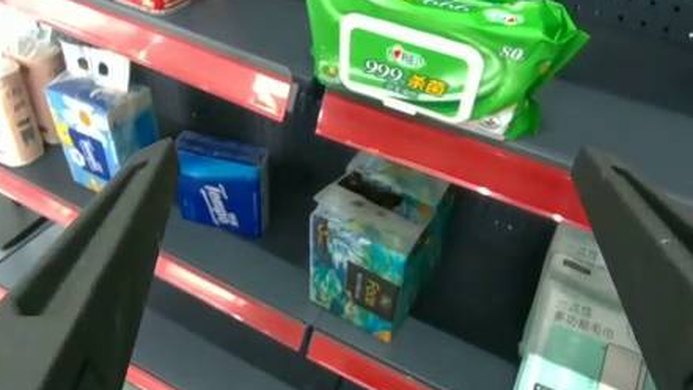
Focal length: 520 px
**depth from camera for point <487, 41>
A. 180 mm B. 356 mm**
B. 356 mm

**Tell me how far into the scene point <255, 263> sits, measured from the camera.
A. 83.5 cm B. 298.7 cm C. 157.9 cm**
A. 83.5 cm

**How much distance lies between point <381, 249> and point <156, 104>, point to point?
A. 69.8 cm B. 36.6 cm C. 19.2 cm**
A. 69.8 cm

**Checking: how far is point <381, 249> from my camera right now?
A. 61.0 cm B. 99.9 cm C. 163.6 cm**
A. 61.0 cm

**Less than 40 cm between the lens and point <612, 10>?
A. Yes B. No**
B. No

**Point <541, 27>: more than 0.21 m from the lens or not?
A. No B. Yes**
B. Yes

